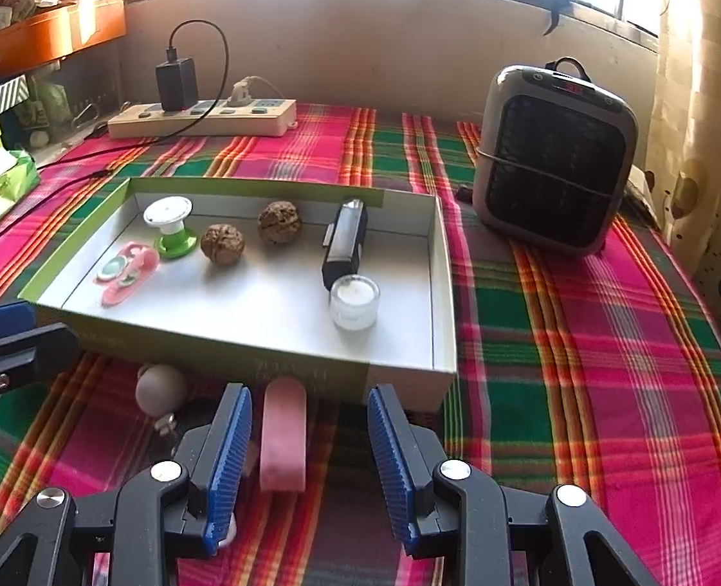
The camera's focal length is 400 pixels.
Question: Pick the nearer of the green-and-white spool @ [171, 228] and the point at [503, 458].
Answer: the point at [503, 458]

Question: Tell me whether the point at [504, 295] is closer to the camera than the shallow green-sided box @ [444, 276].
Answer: no

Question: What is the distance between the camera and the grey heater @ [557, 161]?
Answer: 0.241m

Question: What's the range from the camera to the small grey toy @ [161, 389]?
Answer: 0.156m

